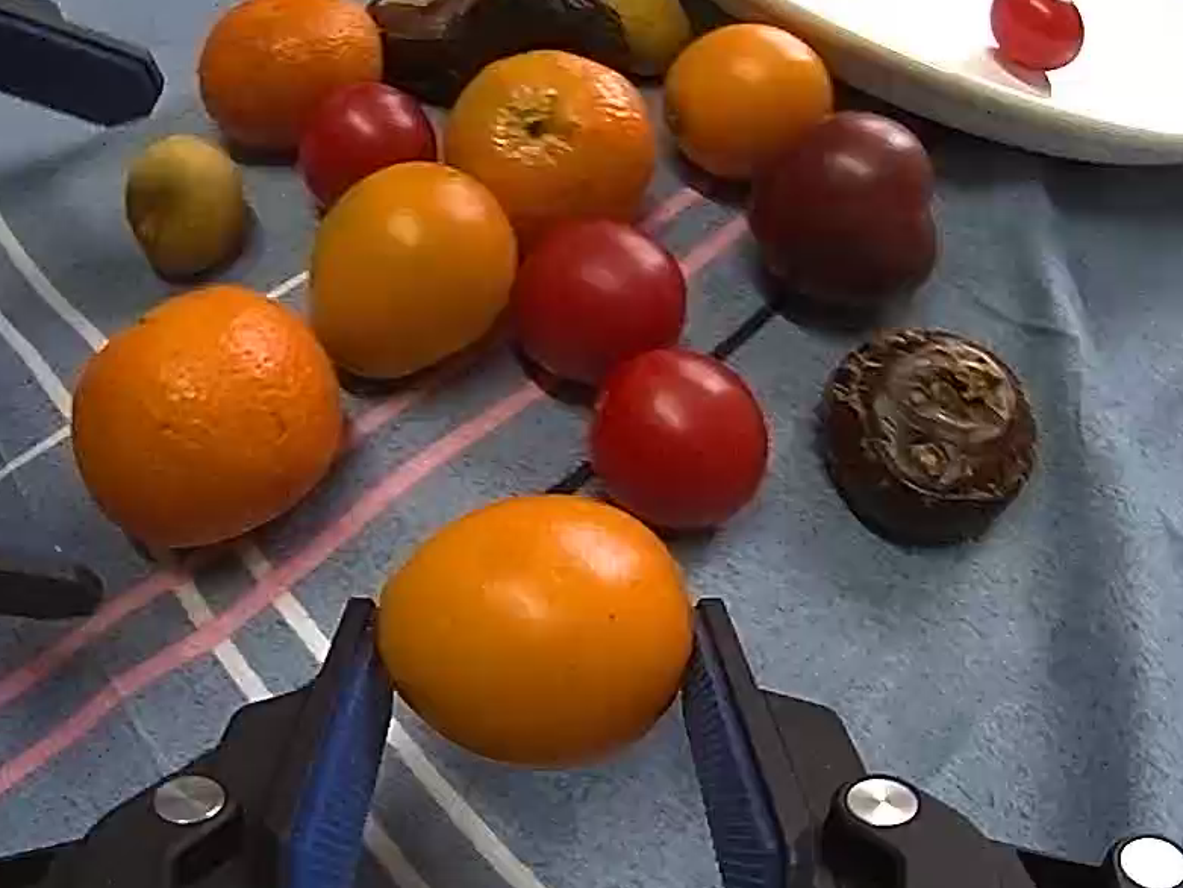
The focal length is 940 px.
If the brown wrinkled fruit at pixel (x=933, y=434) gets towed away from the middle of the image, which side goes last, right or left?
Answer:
left
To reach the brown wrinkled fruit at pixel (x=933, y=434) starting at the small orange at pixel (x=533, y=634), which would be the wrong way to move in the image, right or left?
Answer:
left
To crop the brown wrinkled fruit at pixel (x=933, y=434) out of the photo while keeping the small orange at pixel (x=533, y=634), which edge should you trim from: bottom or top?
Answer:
top
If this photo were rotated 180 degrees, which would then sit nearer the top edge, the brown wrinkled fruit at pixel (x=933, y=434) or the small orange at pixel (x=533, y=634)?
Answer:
the small orange
